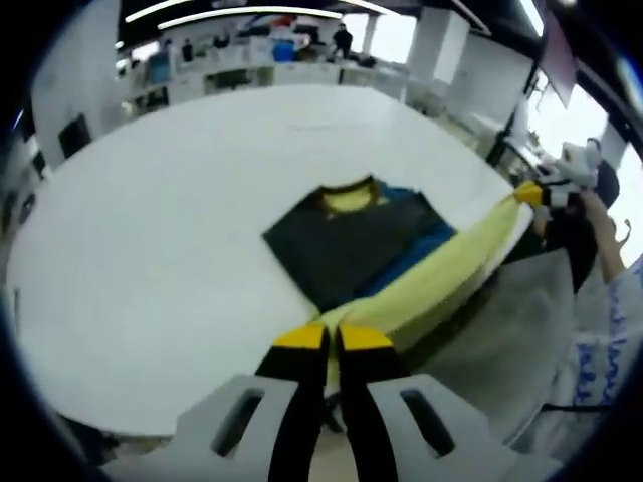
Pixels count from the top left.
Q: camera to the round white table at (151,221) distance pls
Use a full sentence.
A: The distance between the lens and the round white table at (151,221) is 0.293 m.
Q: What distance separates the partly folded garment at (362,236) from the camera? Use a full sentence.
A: The scene depth at the partly folded garment at (362,236) is 0.330 m.
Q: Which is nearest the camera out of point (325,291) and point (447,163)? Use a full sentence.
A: Of the two, point (325,291) and point (447,163), the one nearest the camera is point (325,291).
